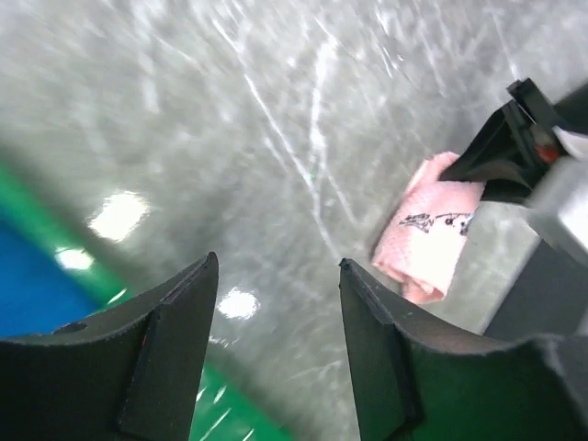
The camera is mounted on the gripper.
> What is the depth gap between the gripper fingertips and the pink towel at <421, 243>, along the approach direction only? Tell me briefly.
Estimated 0.093 meters.
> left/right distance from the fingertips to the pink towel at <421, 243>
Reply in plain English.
0.109 meters to the right to line up with the pink towel at <421, 243>.
